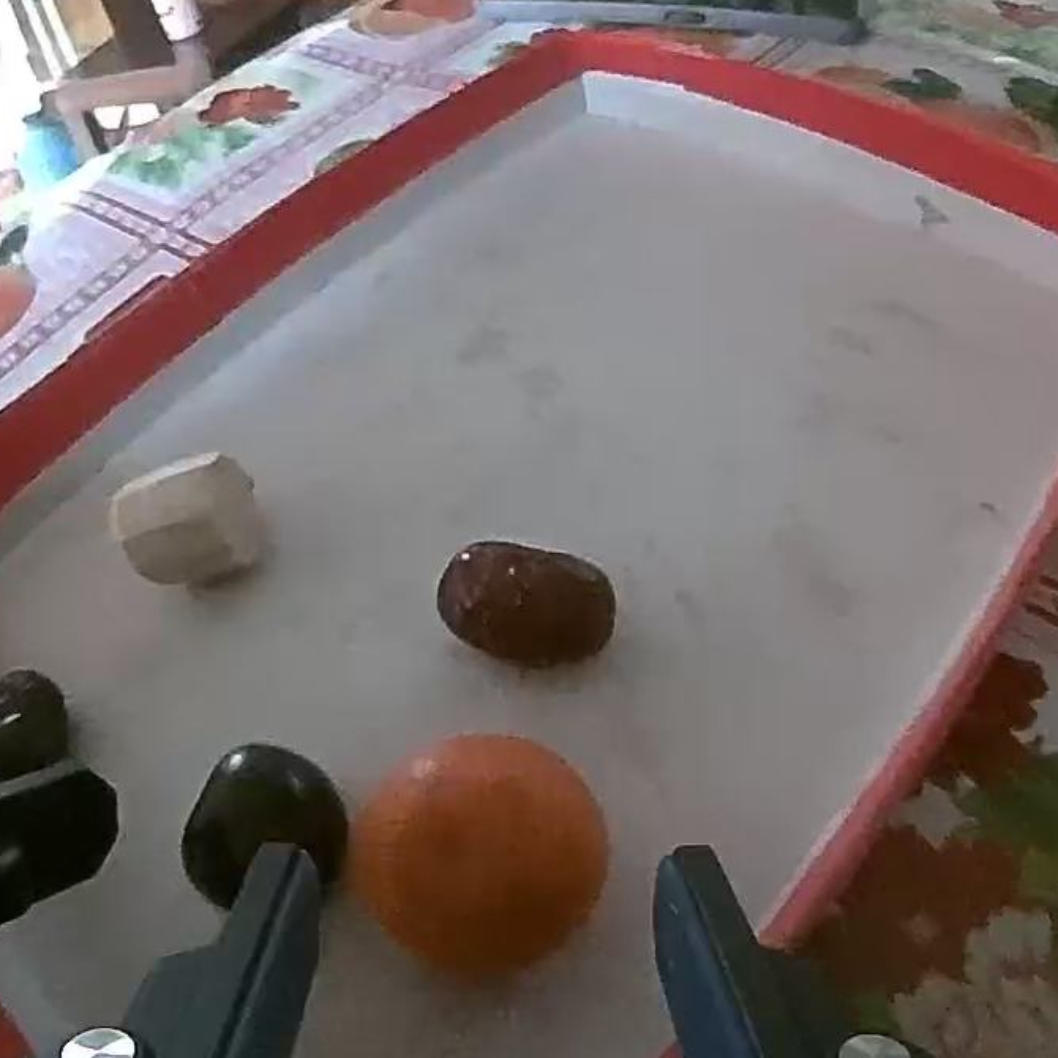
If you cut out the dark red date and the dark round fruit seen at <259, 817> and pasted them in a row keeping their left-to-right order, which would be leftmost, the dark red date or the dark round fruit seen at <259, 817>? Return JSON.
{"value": "the dark round fruit"}
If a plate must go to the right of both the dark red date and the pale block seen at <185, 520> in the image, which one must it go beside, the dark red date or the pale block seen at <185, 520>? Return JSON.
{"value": "the dark red date"}
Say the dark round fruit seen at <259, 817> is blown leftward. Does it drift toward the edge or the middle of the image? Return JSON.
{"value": "the edge"}
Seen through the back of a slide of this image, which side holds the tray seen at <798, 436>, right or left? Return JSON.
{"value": "left"}
